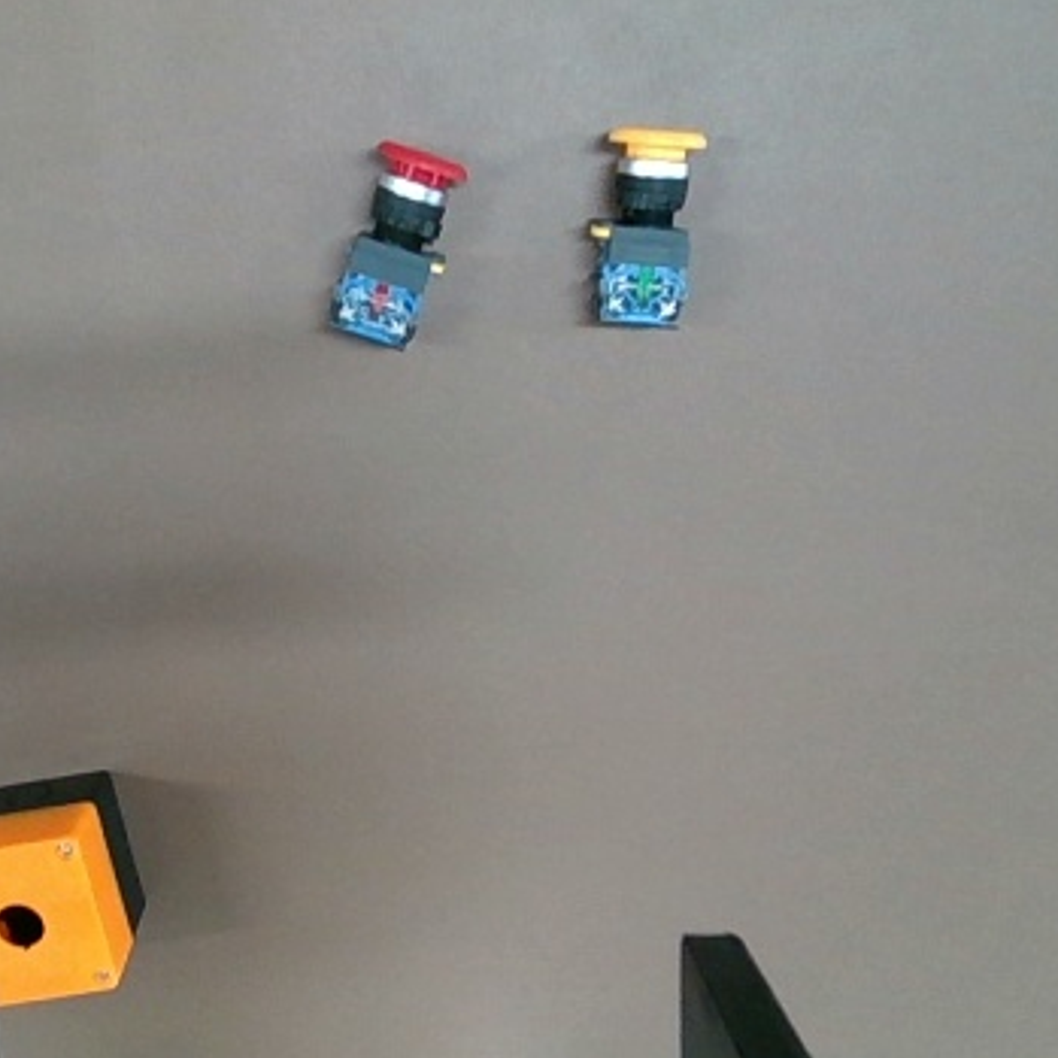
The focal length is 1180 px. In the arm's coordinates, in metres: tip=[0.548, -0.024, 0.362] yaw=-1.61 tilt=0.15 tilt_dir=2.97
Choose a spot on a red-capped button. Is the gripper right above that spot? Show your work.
Red-capped button: pixel (410, 162)
Spot straight below the gripper: (395, 453)
Error right in the picture ≈ 0.008 m
Error up in the picture ≈ 0.121 m
Picture right, in the arm's axes = (cos(yaw), sin(yaw)) = (cos(-1.61), sin(-1.61)) = (-0.039, -0.999)
Picture up, in the arm's axes = (-sin(yaw), cos(yaw)) = (0.999, -0.039)
Move = error right × picture right + error up × picture up = 0.008 × (-0.039, -0.999) + 0.121 × (0.999, -0.039) = (0.121, -0.013) m
Target = tip + move = (0.548, -0.024) + (0.121, -0.013) = (0.669, -0.037) m
Length of the move = √(0.121² + (-0.013)²) = 0.122 m
Lined up (within 0.02 m)? 0.122 ≥ 0.02, so no
